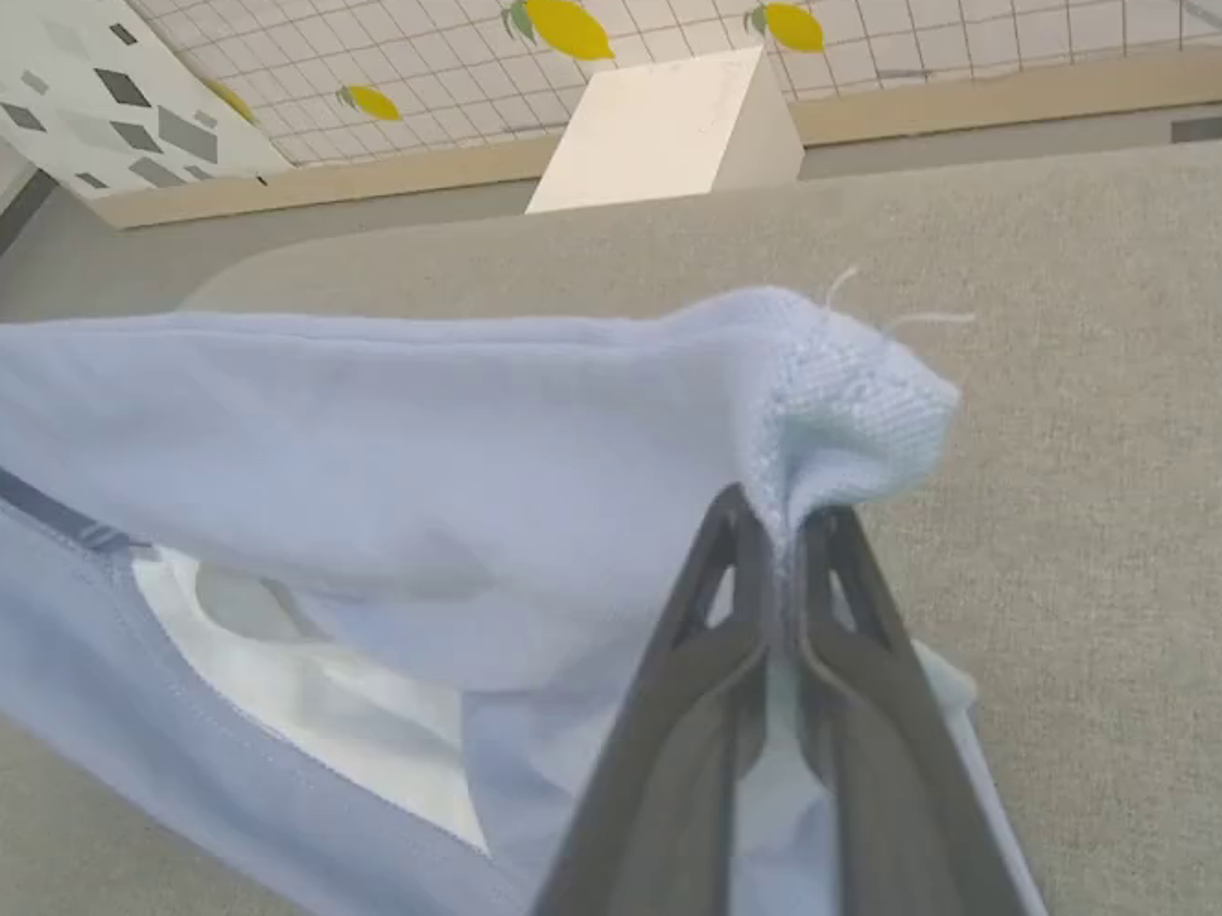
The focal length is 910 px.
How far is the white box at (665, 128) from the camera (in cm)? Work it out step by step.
Real size ~ 23.8 cm
Edge pixels: (560, 142), (790, 113)
Apparent size = sqrt((790 - 560)**2 + (142 - 113)**2) = 232 px
Depth = focal length * real size / apparent size = 910 * 23.8 / 232 = 93.4 cm
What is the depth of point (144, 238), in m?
1.489
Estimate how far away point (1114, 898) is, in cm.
25.1
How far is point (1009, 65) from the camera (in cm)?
84.1
